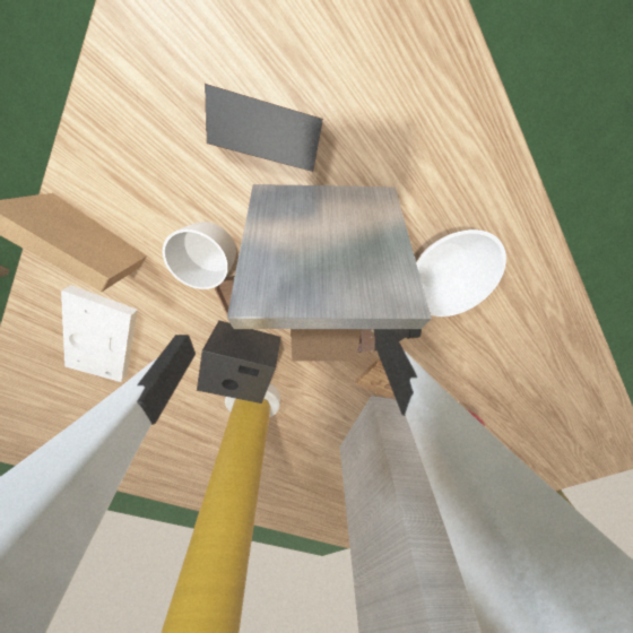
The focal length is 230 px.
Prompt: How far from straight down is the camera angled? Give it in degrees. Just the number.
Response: 34

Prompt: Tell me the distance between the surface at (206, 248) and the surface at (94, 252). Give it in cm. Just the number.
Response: 9.6

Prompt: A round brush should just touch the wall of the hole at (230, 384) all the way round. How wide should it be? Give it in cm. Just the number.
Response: 2.1

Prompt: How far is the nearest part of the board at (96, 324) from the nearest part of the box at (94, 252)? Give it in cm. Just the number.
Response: 6.4

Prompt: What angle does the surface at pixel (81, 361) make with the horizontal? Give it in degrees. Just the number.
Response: 0

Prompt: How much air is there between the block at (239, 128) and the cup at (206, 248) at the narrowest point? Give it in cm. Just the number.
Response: 6.7

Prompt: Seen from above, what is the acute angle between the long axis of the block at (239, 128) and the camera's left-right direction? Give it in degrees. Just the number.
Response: 13

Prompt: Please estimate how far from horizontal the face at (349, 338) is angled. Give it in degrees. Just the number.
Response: 0

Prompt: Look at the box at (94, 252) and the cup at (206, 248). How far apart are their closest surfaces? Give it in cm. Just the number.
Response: 4.5

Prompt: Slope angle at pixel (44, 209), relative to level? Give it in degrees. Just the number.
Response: 90

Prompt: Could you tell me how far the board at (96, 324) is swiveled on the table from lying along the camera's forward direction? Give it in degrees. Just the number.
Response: 31

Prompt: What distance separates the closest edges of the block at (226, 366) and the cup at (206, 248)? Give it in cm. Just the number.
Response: 7.0

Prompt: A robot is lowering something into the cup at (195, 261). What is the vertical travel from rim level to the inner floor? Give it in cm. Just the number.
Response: 3.8

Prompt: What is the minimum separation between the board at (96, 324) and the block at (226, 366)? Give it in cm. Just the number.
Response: 10.0

